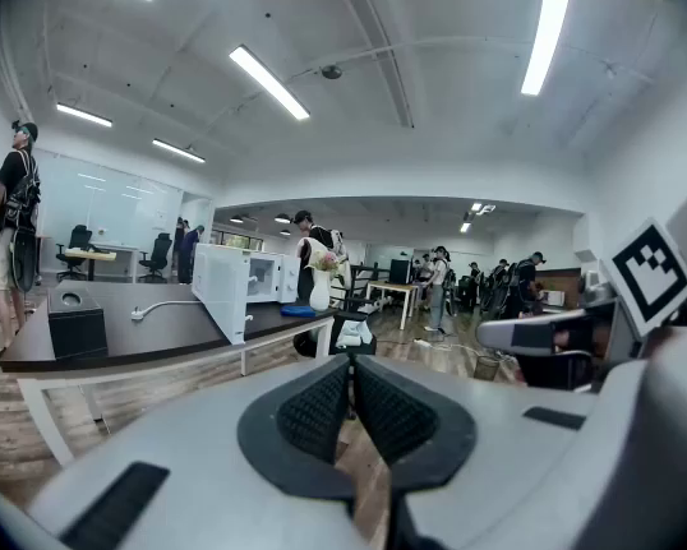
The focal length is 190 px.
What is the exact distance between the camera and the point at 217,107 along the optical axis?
2499 millimetres

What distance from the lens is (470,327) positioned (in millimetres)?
3514

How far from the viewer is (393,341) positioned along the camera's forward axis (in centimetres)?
267.4

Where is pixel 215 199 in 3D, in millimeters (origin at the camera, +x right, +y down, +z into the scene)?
(-3607, -2052, 4598)

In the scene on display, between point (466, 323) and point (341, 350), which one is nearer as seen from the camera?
point (341, 350)

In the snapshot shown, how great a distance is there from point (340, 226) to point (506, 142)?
4.055 meters

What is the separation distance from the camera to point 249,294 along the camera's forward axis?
87.6cm

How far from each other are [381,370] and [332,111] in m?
3.831

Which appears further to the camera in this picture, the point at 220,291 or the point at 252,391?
the point at 220,291

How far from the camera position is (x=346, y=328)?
138.0cm

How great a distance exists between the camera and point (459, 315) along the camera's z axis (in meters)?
4.403

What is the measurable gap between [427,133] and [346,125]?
1493mm

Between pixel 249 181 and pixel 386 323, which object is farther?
pixel 249 181

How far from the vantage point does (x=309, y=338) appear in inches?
50.64

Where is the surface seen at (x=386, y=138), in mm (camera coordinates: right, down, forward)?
(716, -2303, 2756)

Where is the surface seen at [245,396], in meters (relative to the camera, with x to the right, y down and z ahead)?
(-0.038, 0.048, 0.065)

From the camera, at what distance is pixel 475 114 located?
1.978m

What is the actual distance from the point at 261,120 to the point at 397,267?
156.25 inches

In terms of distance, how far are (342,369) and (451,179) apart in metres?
3.098

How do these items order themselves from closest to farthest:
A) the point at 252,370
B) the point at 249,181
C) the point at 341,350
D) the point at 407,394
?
the point at 407,394 → the point at 341,350 → the point at 252,370 → the point at 249,181

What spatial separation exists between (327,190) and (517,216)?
4.875m

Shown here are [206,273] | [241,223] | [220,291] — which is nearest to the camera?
[220,291]

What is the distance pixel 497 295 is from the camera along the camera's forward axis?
3.355 meters
